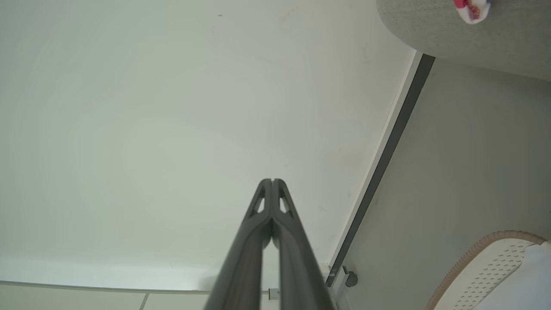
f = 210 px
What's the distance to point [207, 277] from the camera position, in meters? 1.065 m
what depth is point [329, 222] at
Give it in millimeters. 907 mm
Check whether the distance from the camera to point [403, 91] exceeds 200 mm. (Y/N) Y
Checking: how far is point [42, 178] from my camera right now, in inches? 27.2 in
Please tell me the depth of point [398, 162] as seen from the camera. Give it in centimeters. 70.7 cm
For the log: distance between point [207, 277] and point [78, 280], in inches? 25.6 in
